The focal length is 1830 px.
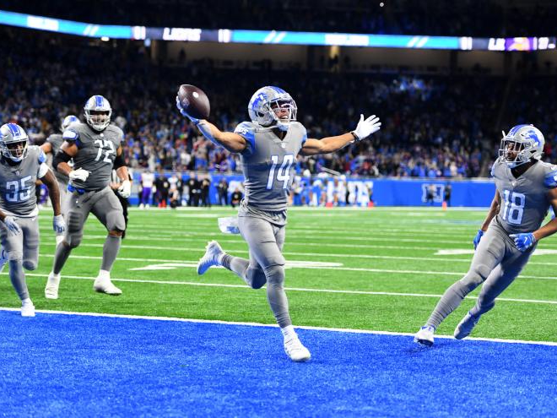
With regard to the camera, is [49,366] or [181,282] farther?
[181,282]

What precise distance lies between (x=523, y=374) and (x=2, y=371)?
3.13m

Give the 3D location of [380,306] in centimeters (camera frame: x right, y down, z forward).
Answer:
(95, 91, 1722)

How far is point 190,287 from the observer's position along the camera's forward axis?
64.7ft

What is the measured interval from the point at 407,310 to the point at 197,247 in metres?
14.4

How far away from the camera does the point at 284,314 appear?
1215 cm

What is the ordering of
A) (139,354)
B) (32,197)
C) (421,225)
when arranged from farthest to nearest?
(421,225)
(32,197)
(139,354)

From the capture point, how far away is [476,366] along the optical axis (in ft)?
37.8

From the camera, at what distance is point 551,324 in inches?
599

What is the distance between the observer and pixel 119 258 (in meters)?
26.1

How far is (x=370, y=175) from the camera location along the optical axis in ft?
253

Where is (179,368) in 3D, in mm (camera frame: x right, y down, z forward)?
(-605, 974, 11195)

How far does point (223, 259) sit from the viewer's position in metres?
14.6

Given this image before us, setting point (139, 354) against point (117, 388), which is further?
point (139, 354)

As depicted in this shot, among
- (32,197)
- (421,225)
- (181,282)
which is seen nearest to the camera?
(32,197)

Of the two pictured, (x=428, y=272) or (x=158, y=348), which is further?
(x=428, y=272)

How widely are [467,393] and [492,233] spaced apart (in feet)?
10.4

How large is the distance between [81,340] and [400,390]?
356 cm

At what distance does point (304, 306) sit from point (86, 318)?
278cm

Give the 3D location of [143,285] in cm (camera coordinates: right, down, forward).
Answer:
(-146, 84, 1995)

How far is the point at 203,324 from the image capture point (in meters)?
14.6

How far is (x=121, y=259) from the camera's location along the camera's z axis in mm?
25874

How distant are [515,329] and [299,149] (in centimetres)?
284
